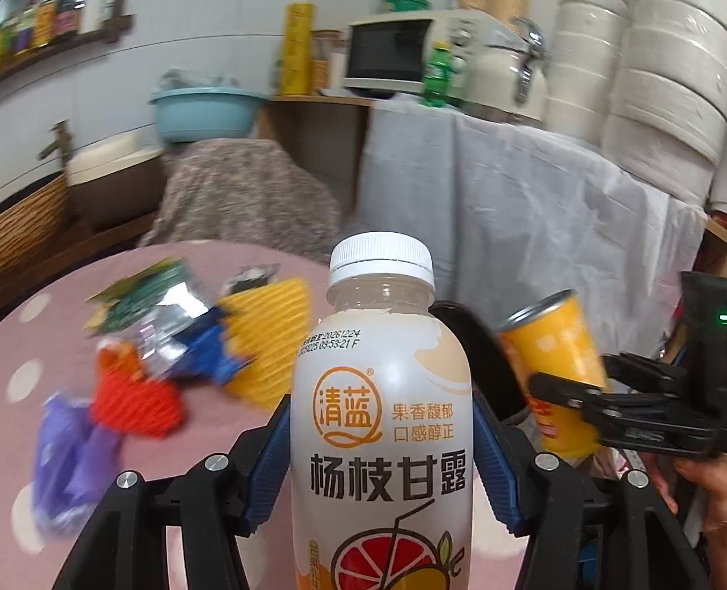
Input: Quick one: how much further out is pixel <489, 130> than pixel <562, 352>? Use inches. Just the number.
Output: 13.4
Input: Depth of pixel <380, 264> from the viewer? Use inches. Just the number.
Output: 4.2
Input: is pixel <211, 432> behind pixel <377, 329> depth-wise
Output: Yep
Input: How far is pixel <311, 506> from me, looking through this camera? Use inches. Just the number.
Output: 3.1
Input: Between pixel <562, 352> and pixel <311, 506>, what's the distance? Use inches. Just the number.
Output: 7.4
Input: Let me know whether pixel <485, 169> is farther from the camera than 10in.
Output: Yep
